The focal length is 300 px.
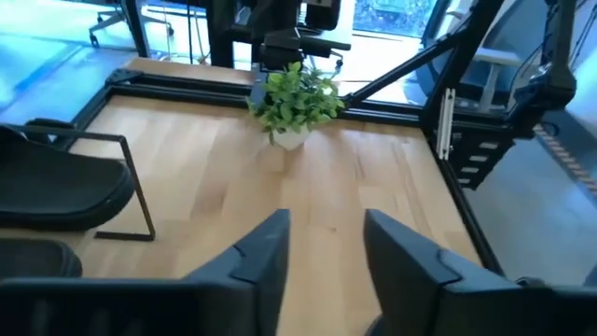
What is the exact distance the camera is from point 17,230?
0.833ft

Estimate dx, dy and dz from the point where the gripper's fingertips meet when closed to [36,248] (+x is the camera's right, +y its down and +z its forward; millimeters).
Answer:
(-216, 41, 123)

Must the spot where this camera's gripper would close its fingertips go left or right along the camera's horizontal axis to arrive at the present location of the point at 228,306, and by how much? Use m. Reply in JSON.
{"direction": "left", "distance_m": 0.021}

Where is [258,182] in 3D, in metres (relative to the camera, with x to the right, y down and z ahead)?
(-0.077, 0.020, 0.551)

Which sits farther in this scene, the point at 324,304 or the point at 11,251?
the point at 324,304

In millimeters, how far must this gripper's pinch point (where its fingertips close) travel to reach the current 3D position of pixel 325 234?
392

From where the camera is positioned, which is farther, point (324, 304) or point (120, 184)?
point (324, 304)

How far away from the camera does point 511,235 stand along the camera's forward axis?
5.629ft

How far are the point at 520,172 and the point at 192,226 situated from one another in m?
2.43

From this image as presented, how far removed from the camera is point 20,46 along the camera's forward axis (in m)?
2.61

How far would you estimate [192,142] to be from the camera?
0.60m

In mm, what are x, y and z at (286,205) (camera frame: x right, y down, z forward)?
(-25, 59, 523)

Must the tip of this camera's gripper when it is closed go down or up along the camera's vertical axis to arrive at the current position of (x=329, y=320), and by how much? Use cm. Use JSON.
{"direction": "down", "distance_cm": 17.8}

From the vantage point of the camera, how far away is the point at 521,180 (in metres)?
2.09

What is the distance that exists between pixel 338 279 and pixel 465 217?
0.28 m

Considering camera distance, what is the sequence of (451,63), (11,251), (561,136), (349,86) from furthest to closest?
(561,136)
(349,86)
(451,63)
(11,251)

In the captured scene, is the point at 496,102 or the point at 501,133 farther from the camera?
the point at 496,102

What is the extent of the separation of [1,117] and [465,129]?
2702mm

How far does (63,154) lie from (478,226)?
24.48 inches

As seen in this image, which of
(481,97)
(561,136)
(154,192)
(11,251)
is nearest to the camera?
(11,251)

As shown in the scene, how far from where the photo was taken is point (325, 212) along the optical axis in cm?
52.5

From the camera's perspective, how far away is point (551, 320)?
36 millimetres

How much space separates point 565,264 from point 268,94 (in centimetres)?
195.3

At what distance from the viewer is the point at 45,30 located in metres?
2.84

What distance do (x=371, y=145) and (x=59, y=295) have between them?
2.210 ft

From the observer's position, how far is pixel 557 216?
1.89m

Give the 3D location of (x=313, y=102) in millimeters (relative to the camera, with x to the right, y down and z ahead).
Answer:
(22, -122, 532)
